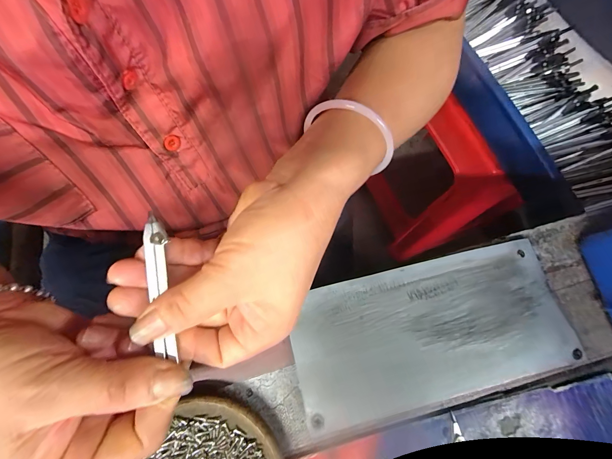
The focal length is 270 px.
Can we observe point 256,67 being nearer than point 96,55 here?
No

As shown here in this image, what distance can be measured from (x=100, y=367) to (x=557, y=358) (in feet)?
0.945

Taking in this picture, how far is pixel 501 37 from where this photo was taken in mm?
403

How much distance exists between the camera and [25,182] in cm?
17.9

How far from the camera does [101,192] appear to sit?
0.217 meters

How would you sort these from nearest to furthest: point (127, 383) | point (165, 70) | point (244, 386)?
point (127, 383), point (165, 70), point (244, 386)

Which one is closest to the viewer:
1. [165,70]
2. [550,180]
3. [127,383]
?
[127,383]

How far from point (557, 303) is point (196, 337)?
0.851 ft

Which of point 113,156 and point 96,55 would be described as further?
point 113,156

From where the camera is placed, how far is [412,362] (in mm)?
196

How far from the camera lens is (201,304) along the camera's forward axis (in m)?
0.129

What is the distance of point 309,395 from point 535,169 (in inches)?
15.38

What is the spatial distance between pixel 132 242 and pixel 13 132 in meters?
0.132

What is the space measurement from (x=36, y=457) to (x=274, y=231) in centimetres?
14.3

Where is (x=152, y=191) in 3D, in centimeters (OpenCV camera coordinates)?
(-13.5, -3.4, 23.8)

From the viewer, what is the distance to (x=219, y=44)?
0.166m

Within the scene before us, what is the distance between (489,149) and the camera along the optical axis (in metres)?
0.421

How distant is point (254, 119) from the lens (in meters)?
0.239

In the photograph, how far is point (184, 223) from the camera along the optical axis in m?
0.255

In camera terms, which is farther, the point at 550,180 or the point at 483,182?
the point at 483,182

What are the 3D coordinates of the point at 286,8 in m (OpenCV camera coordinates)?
(-0.012, -0.140, 0.173)

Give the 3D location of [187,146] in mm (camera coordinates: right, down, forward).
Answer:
(-102, -71, 233)

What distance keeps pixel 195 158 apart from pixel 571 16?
0.675 m
